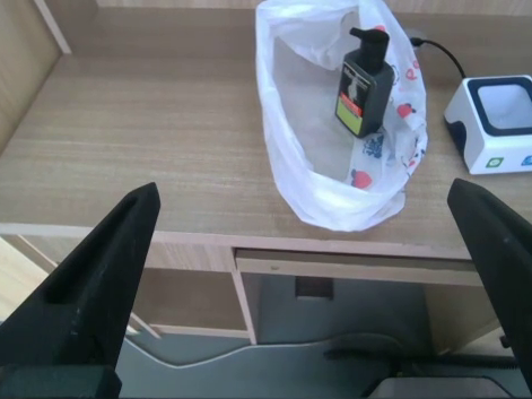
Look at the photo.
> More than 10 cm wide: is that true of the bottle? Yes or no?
No.
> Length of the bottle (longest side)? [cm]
12.8 cm.
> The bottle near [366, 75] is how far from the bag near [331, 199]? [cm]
16.7 cm.
